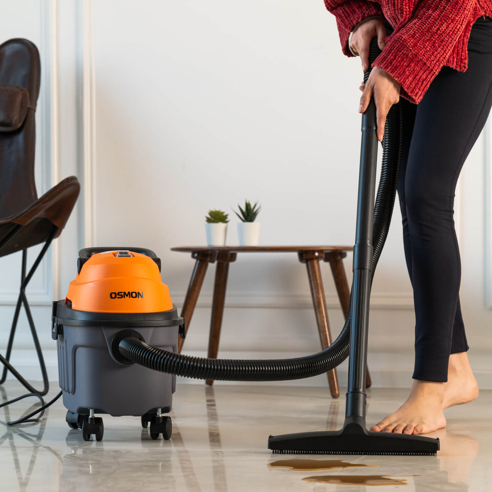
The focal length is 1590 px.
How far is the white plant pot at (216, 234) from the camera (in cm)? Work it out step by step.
Opposite edges: (216, 223), (216, 246)
Actual size ≈ 5.8 cm
Size in pixels = 246 − 223 = 23 px
Distance = focal length × actual size ÷ size in pixels = 1590 × 5.8 ÷ 23 = 401.0 cm
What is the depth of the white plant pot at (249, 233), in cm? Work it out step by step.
Opposite edges: (248, 221), (248, 245)
Actual size ≈ 5.9 cm
Size in pixels = 245 − 221 = 24 px
Distance = focal length × actual size ÷ size in pixels = 1590 × 5.9 ÷ 24 = 390.9 cm
